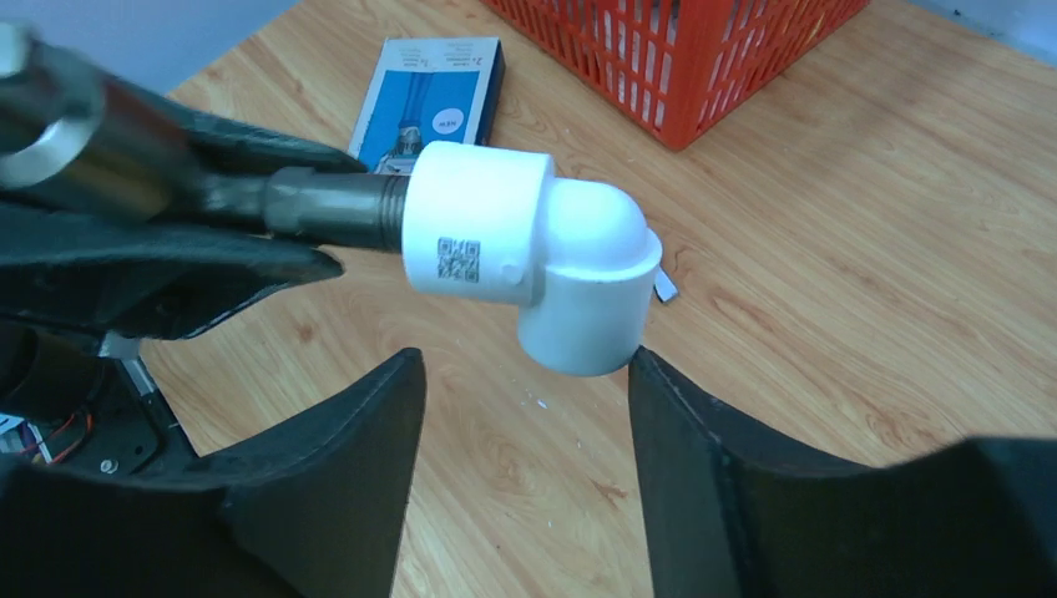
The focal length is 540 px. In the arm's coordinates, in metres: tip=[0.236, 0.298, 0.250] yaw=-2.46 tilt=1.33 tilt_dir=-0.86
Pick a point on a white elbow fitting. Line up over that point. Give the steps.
White elbow fitting: at (530, 239)
Spot straight below the gripper: (559, 474)
Gap right in the image ≈ 0.013 m, after correcting for the viewing angle (in raw pixels, the point is left of the landing spot)
Gap up in the image ≈ 0.011 m
Image right, in the arm's axes = (cos(yaw), sin(yaw)) = (cos(-2.46), sin(-2.46)) = (-0.777, -0.630)
Image up, in the arm's axes = (-sin(yaw), cos(yaw)) = (0.630, -0.777)
Move = gap right * image right + gap up * image up = 0.013 * (-0.777, -0.630) + 0.011 * (0.630, -0.777) = (-0.003, -0.017) m
Goal = tip + move = (0.236, 0.298) + (-0.003, -0.017) = (0.233, 0.281) m
Length of the move = sqrt((-0.003)^2 + (-0.017)^2) = 0.017 m
Lined up to begin with (within 0.02 m)? 0.017 < 0.02, so yes
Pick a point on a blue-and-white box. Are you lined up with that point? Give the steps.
Blue-and-white box: at (430, 100)
Spot straight below the gripper: (559, 474)
Gap right in the image ≈ -0.101 m
Gap up in the image ≈ 0.310 m
Image right, in the arm's axes = (cos(yaw), sin(yaw)) = (cos(-2.46), sin(-2.46)) = (-0.777, -0.630)
Image up, in the arm's axes = (-sin(yaw), cos(yaw)) = (0.630, -0.777)
Move = gap right * image right + gap up * image up = -0.101 * (-0.777, -0.630) + 0.310 * (0.630, -0.777) = (0.274, -0.177) m
Goal = tip + move = (0.236, 0.298) + (0.274, -0.177) = (0.510, 0.121) m
Length of the move = sqrt(0.274^2 + (-0.177)^2) = 0.326 m
Lined up (within 0.02 m)? 0.326 >= 0.02, so no
